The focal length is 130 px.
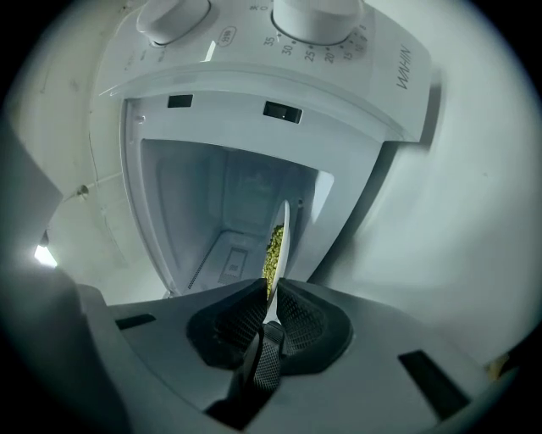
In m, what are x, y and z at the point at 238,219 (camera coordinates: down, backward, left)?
(0.005, -0.422, 0.113)

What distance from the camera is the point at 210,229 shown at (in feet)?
1.148

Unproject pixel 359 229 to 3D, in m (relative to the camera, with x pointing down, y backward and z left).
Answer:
(0.012, -0.113, -0.087)

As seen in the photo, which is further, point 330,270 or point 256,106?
point 330,270

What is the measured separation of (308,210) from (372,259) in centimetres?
7.5

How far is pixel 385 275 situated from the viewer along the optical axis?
0.072 metres

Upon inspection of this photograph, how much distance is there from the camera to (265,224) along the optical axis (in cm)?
42.5

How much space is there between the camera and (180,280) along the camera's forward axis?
0.655ft

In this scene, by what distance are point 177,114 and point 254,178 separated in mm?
284

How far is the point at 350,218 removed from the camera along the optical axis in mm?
129

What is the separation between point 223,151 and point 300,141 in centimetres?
27.7

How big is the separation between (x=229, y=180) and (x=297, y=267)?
30.7 centimetres

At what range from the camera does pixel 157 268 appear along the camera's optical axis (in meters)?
0.164

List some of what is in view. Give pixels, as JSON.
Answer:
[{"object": "plate", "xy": [285, 232]}]

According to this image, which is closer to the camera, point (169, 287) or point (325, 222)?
point (325, 222)

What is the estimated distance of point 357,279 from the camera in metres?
0.099

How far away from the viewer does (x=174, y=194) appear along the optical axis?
158 millimetres

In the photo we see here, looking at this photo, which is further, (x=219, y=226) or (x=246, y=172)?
(x=219, y=226)
